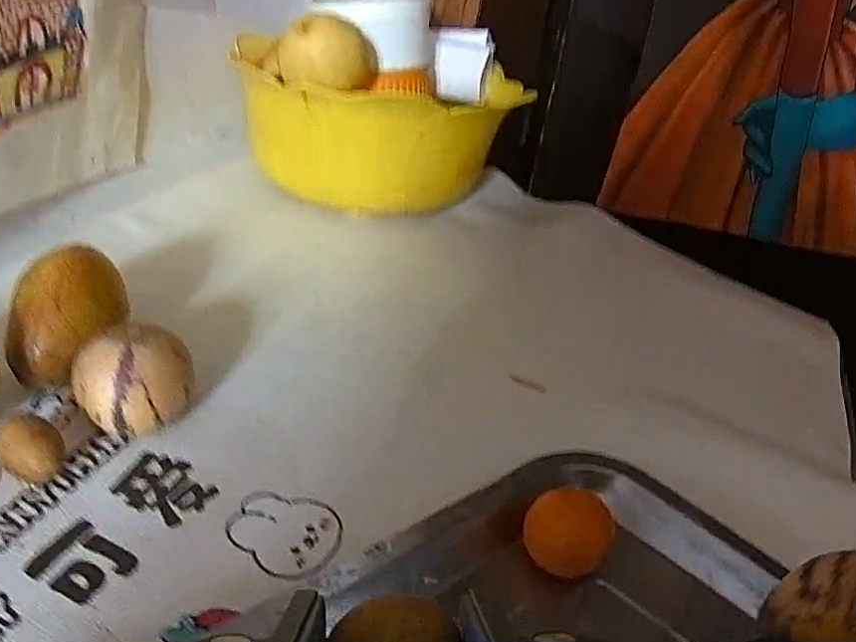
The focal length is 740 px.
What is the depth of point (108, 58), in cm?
39.1
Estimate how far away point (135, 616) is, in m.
0.225
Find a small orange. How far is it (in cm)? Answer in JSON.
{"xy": [569, 530], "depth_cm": 25.7}
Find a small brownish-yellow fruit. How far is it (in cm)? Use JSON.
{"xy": [27, 448], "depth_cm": 24.8}
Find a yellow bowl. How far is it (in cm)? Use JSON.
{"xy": [364, 152], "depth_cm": 43.9}
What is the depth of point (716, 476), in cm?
32.7
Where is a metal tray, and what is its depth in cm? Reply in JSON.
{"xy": [680, 583], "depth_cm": 27.2}
